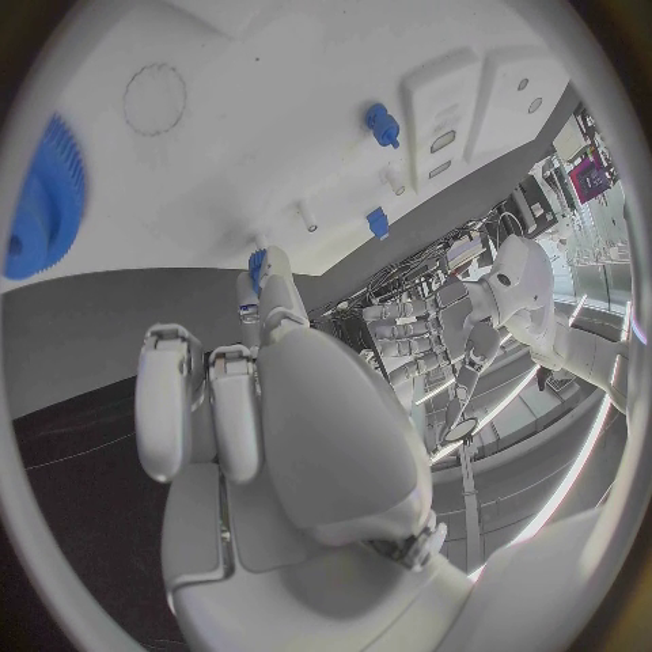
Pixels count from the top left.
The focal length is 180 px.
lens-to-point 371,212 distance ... 17.4 cm.
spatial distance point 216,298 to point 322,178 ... 15.0 cm.
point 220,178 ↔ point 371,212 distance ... 15.0 cm.
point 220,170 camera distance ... 6.8 cm.
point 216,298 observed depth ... 18.3 cm.
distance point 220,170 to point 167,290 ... 10.3 cm.
